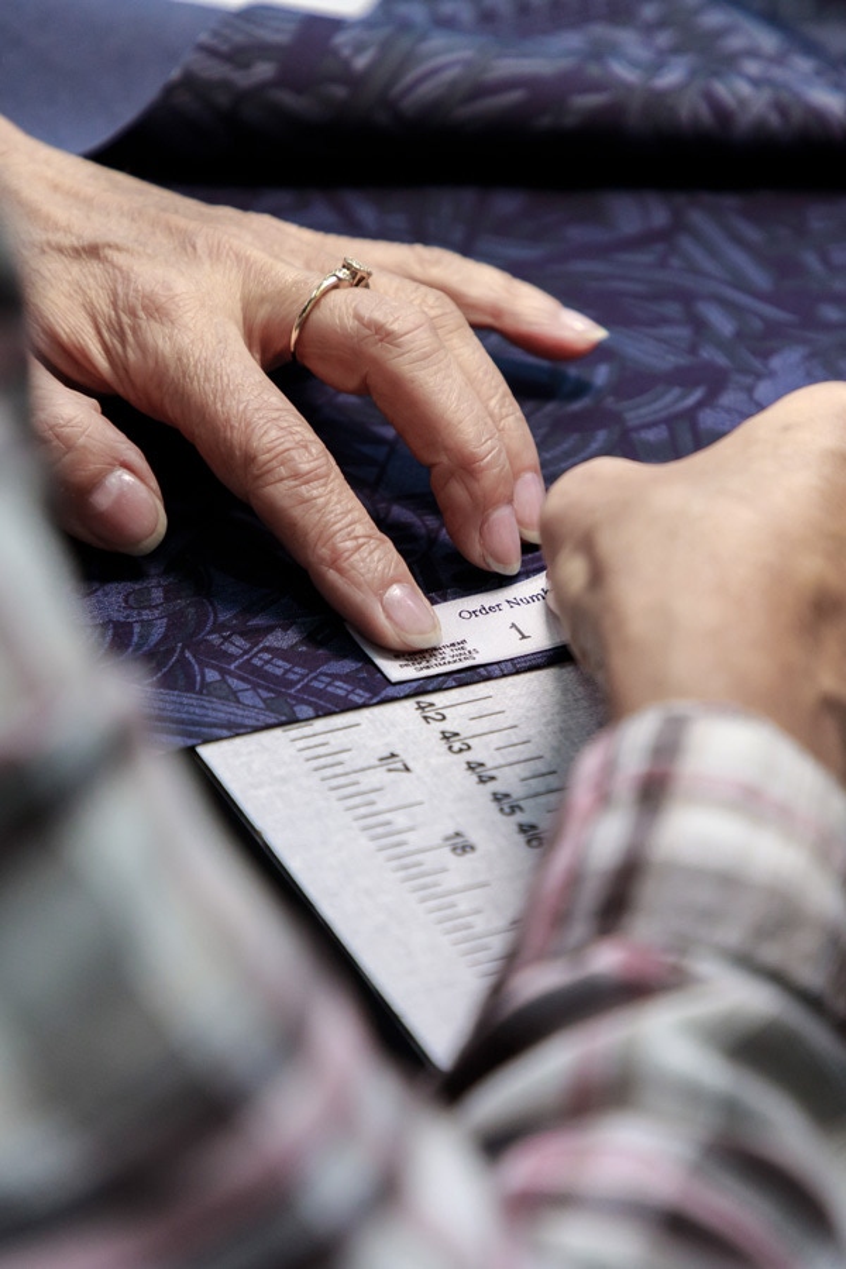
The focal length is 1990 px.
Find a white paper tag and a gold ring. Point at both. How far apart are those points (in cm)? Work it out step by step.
White paper tag: at (480, 632), depth: about 37.9 cm
Gold ring: at (326, 285), depth: about 42.5 cm
Gap across the image: about 8.1 cm
Depth gap = 42.5 - 37.9 = 4.6 cm
Distance = sqrt(gap across the image^2 + depth gap^2) = sqrt(8.1^2 + 4.6^2) = 9.3 cm
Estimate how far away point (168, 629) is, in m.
0.378
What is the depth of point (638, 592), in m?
0.312
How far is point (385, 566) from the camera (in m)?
0.375
